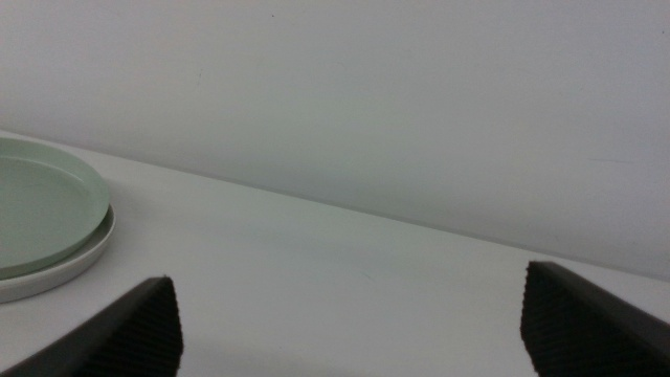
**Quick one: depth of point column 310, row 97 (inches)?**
About 23.4in.

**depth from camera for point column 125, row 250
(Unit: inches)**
About 16.6in.

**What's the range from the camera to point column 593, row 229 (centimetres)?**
About 64.3cm.

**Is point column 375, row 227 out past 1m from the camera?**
No.

